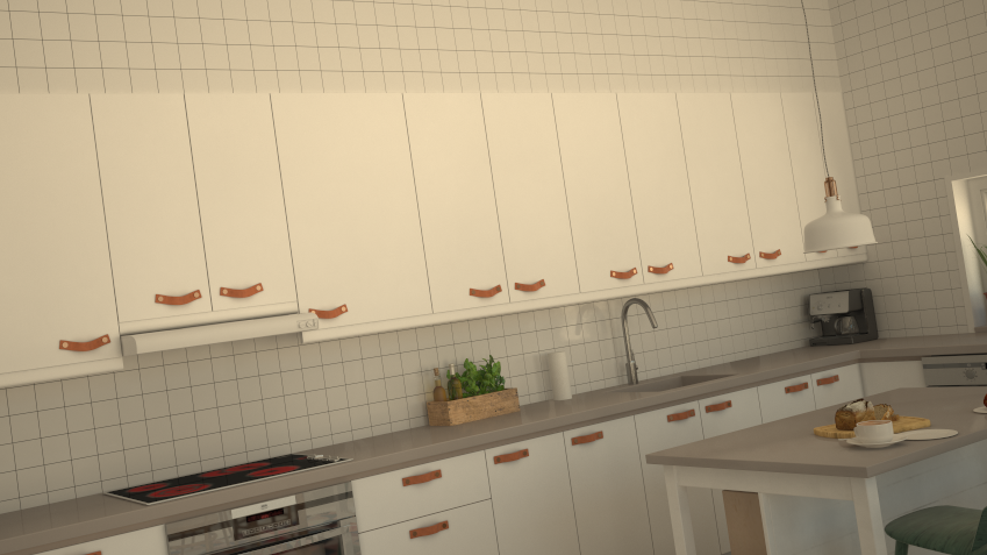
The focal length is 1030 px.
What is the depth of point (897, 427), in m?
3.219
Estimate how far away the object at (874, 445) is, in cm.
295.6
